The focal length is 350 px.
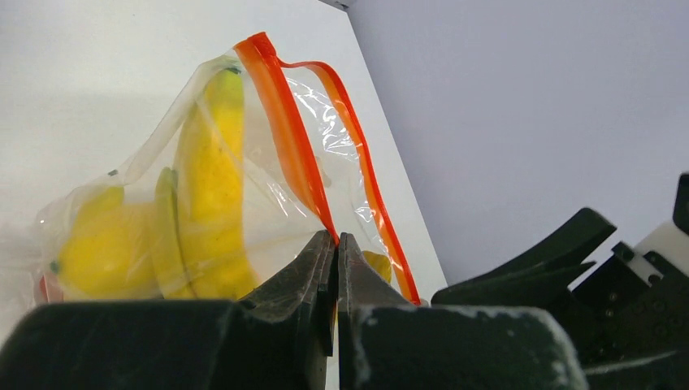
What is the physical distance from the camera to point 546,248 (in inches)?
8.69

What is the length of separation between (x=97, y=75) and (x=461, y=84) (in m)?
0.611

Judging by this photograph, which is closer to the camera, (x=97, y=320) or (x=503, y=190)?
(x=97, y=320)

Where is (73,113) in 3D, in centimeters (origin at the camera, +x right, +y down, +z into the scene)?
(-24.1, -7.5, 30.5)

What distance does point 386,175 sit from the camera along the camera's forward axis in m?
0.709

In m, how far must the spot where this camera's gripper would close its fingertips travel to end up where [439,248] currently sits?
0.664

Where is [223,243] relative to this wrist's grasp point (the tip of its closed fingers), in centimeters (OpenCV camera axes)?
(-6.4, 0.8, 4.2)

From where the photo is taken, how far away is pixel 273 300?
7.7 cm

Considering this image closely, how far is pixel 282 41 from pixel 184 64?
8.11 inches

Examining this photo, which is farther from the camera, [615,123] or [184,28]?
[615,123]

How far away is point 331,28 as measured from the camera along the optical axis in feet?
2.338

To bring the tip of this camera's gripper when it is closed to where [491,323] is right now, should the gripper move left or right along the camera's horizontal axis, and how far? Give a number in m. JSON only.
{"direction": "right", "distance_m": 0.018}

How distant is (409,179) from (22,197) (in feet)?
2.168

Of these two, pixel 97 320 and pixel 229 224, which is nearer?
pixel 97 320

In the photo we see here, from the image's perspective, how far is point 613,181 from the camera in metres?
0.585

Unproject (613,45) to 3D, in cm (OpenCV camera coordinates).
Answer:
(42.8, -24.9, 56.5)

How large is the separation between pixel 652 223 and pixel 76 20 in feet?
2.659

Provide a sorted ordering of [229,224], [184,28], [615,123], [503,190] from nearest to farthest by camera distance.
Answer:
[229,224] → [184,28] → [615,123] → [503,190]

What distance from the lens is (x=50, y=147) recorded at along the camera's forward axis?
0.284 meters

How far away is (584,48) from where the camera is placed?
1.923 ft

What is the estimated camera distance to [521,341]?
0.102 ft

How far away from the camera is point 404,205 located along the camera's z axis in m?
0.731

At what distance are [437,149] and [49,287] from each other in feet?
2.184

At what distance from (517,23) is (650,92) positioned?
0.243m

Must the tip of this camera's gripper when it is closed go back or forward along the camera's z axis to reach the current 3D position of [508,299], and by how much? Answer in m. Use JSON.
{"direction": "forward", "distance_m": 0.062}

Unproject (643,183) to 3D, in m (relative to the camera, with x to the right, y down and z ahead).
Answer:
(0.475, -0.026, 0.564)

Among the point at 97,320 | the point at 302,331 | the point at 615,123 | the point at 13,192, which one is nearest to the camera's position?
the point at 97,320
